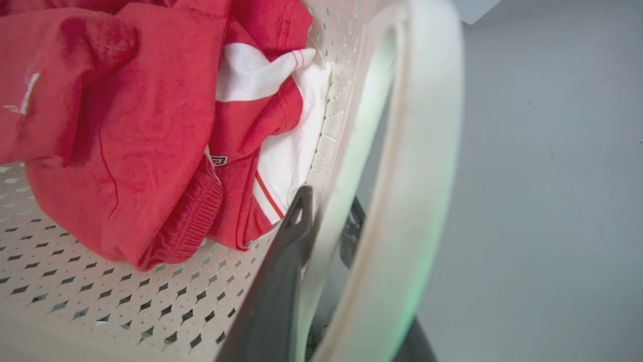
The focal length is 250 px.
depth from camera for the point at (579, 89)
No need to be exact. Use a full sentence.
Measured from the camera, the point at (579, 89) is 0.39 m away.
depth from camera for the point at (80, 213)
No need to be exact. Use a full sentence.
Measured from the camera, the point at (80, 213) is 0.16 m away.
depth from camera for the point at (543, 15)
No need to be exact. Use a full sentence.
Measured from the camera, the point at (543, 15) is 0.39 m away.
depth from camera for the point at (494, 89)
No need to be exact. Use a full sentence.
Measured from the camera, the point at (494, 89) is 0.39 m away.
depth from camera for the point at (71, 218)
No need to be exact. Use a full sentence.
Measured from the camera, the point at (71, 218) is 0.16 m away.
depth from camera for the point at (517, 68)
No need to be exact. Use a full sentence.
Measured from the camera, the point at (517, 68) is 0.39 m away.
